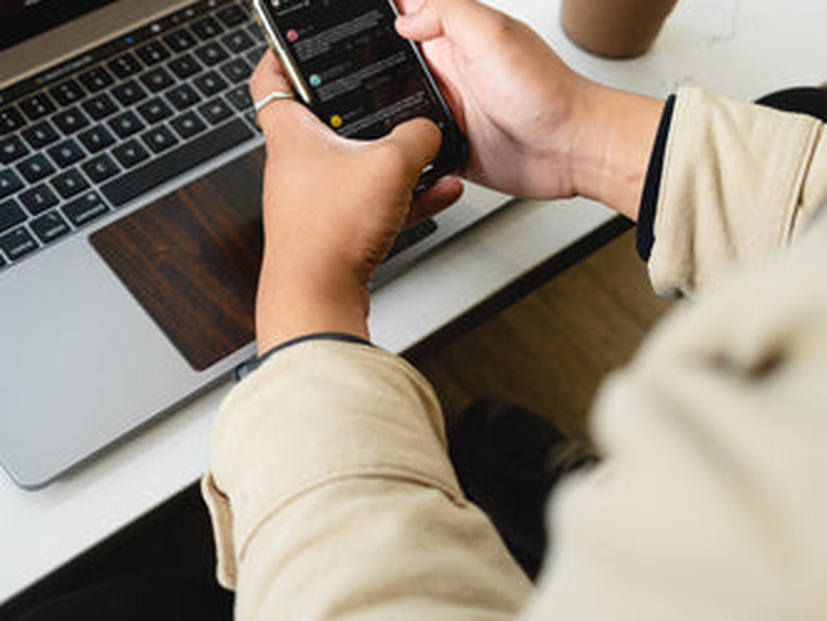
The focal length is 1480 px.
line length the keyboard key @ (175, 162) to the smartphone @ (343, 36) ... 10.7 cm
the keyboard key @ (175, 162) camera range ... 75.4 cm
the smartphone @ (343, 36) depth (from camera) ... 75.9 cm
